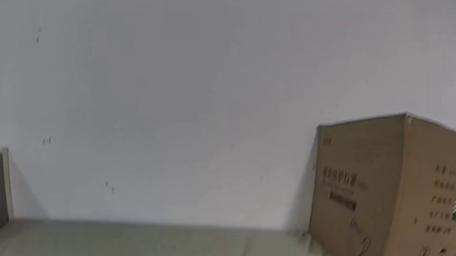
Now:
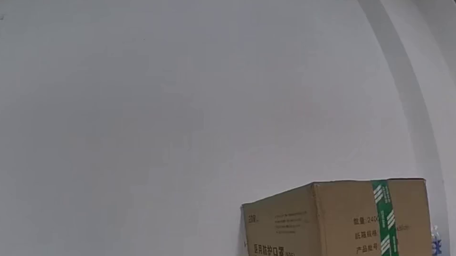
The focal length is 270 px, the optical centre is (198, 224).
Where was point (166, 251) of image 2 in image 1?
[233, 155]
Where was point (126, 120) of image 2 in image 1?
[208, 17]
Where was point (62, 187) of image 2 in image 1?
[132, 78]
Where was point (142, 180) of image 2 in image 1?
[219, 79]
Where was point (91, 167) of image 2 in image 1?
[166, 60]
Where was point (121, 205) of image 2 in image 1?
[193, 102]
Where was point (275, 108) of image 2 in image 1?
[368, 35]
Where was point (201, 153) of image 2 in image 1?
[285, 62]
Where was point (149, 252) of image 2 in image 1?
[215, 154]
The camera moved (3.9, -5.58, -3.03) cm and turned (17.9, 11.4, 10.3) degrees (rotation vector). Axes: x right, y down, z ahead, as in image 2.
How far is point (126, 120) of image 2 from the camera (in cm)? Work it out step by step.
Same point in image 1: (208, 17)
Lens distortion: too large to triangulate
Estimated depth ≈ 120.0 cm
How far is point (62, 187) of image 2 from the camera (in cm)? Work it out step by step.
Same point in image 1: (132, 78)
Lens distortion: too large to triangulate
Estimated depth ≈ 113.5 cm
